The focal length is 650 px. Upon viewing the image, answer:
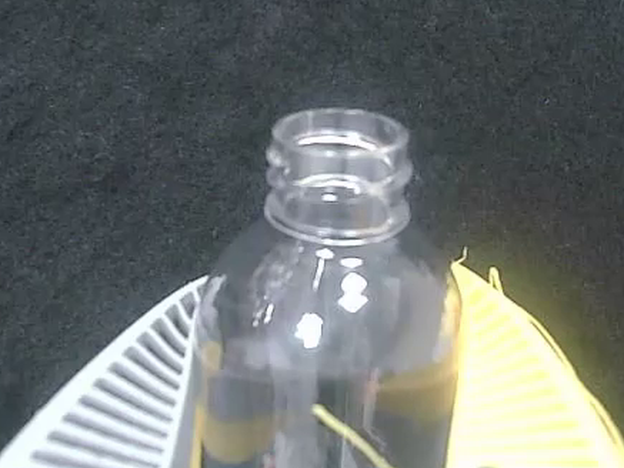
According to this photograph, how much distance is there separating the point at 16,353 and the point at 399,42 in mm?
146

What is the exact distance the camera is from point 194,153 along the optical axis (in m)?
0.189

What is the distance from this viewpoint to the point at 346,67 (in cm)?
20.5

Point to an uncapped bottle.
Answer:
[337,173]

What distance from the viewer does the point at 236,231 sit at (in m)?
0.186

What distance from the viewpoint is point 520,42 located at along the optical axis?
22.3 cm

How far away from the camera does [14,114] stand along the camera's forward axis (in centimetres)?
18.0

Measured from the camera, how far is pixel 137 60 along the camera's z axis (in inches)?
7.50

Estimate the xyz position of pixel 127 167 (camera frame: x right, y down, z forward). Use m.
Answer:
(-0.052, -0.019, 0.184)

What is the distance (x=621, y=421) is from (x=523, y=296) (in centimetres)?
4.8

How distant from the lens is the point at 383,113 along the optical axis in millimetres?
205

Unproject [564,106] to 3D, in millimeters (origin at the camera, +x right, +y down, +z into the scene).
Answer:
(88, -44, 222)

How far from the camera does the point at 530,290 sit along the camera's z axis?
20.5cm

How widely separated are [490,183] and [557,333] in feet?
0.168

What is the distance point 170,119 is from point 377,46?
0.235ft
